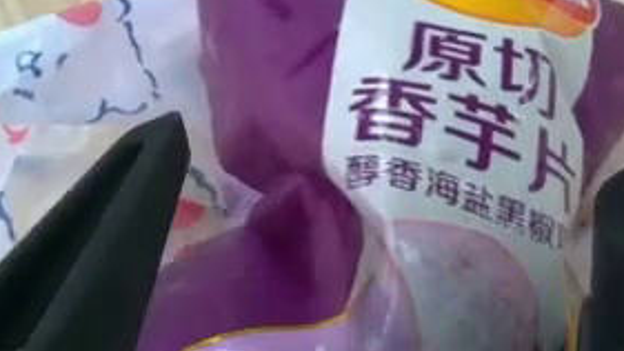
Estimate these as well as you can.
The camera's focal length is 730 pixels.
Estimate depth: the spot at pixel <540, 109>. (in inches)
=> 6 in.
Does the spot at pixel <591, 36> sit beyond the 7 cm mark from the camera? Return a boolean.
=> True
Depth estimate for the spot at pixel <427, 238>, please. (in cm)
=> 12 cm.
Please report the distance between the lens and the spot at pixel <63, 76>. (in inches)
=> 8 in.
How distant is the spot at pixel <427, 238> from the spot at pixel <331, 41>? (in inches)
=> 2 in.
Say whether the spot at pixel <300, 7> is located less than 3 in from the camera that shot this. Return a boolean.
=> False
